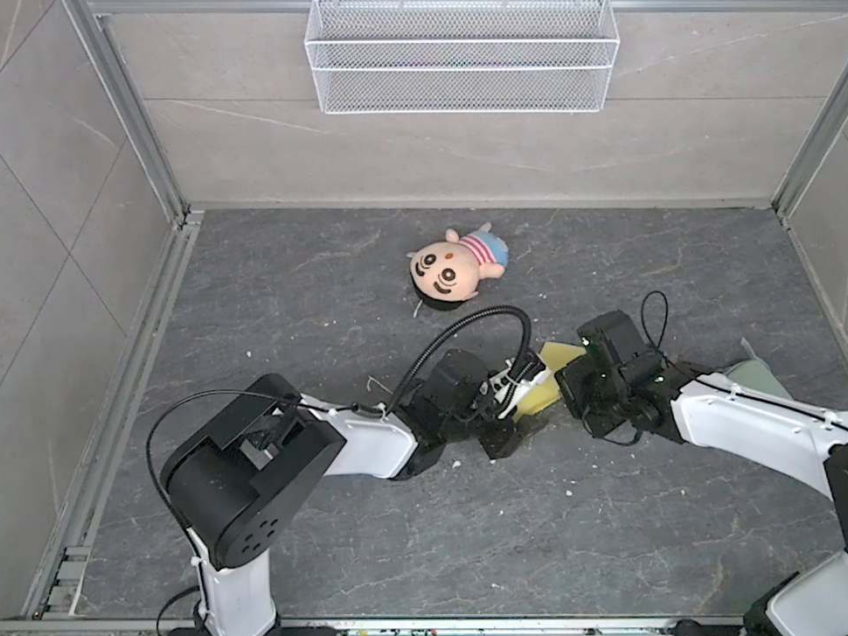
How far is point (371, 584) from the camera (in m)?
0.808
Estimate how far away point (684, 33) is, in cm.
100.4
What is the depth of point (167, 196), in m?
1.224
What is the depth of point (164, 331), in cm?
106.2
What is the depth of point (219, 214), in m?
1.224
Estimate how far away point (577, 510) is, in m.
0.864
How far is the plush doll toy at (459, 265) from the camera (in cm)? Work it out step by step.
Endpoints: (413, 290), (505, 240)
Actual size: about 18.3 cm
Size in pixels = sqrt((505 - 413)^2 + (290 - 240)^2) = 105 px
Focal length: about 640 px
Depth = focal length * actual size / size in pixels = 640 * 18.3 / 105 = 111.5 cm
